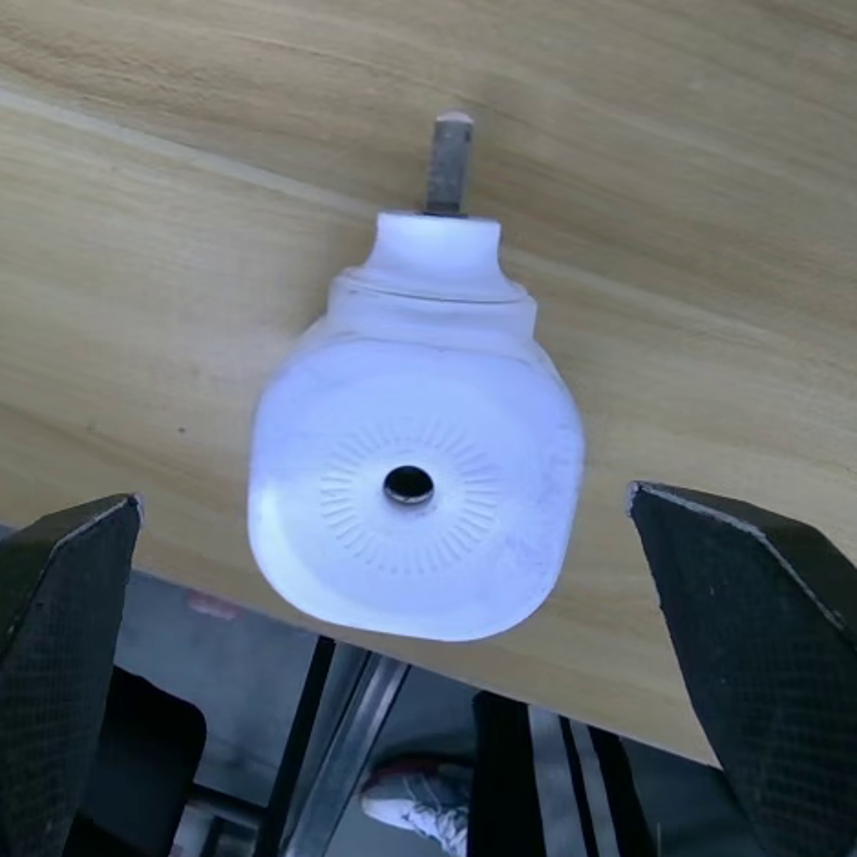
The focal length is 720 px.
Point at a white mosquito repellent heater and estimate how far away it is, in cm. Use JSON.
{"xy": [412, 479], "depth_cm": 11.6}
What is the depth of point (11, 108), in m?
0.145
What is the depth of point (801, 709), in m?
0.067
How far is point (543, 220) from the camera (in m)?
0.139
